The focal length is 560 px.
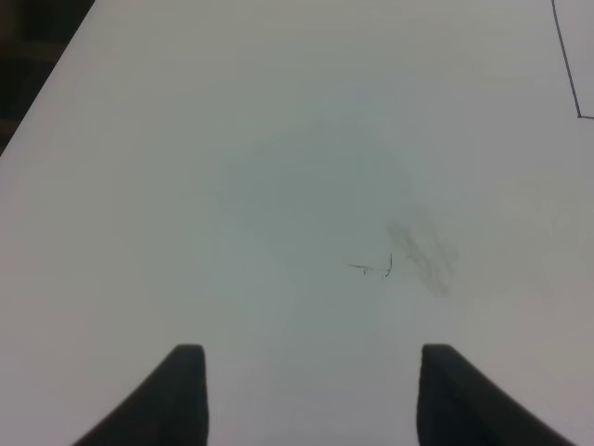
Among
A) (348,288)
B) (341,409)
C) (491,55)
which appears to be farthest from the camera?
(491,55)

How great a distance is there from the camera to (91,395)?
339 millimetres

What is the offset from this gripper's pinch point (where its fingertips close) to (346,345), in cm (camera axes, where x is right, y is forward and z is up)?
(2.5, 23.9, -4.6)

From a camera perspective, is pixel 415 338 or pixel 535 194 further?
pixel 535 194

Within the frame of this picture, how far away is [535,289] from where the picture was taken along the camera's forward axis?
0.390m

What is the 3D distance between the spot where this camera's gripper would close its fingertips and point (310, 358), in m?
0.239

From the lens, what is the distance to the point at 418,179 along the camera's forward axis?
436 millimetres

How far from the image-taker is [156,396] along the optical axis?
0.314 ft

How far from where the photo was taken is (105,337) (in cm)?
35.8

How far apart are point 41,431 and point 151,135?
0.228m

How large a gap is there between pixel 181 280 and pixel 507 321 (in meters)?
0.219

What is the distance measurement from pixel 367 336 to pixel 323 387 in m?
0.044

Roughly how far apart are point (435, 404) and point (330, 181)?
32.9 cm

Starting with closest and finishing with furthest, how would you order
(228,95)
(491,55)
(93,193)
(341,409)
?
(341,409)
(93,193)
(228,95)
(491,55)

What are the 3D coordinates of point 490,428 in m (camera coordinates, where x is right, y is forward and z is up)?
(0.029, 0.087, -0.031)

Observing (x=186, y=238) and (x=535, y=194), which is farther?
(x=535, y=194)

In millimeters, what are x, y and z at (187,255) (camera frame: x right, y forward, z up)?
(-79, 392, -20)

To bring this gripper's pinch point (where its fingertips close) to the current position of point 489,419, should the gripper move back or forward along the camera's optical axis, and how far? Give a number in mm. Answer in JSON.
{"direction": "back", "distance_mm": 35}

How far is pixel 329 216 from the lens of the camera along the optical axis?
0.415 m

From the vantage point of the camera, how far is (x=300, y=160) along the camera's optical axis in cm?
44.2

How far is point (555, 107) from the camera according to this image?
48.4 cm

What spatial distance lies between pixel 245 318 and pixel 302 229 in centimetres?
7.9

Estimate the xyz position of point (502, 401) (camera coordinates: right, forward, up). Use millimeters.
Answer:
(34, 96, -30)

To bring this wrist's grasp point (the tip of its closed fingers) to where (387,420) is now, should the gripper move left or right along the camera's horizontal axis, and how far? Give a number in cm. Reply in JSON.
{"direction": "right", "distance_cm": 4.8}

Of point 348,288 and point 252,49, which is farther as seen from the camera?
point 252,49

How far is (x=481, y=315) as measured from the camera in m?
0.377

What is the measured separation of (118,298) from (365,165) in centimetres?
20.7
